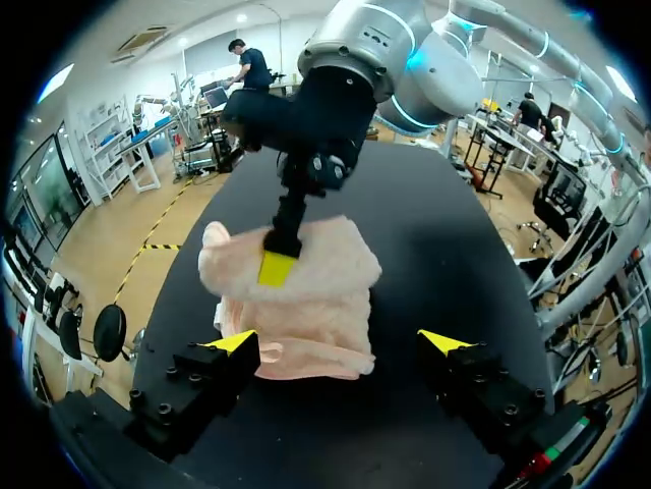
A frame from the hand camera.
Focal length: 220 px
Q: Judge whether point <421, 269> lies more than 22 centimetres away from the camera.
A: Yes
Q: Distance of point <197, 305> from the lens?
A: 26.5 centimetres
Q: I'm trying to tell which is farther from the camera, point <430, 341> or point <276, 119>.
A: Point <276, 119>
